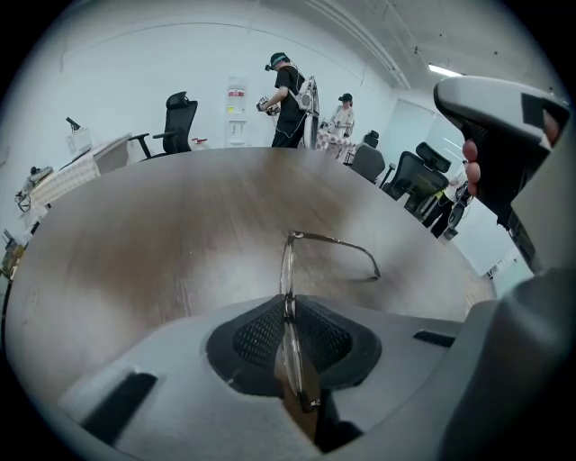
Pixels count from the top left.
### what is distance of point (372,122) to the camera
262.1 centimetres.

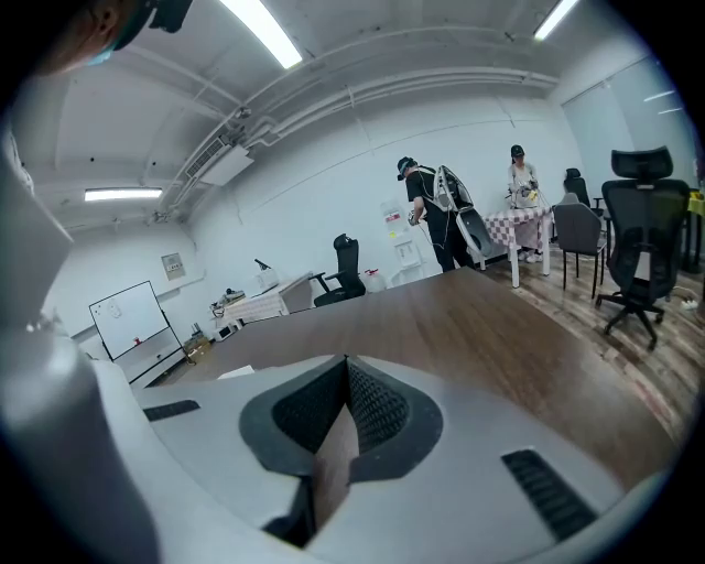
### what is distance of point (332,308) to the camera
70.5 centimetres.

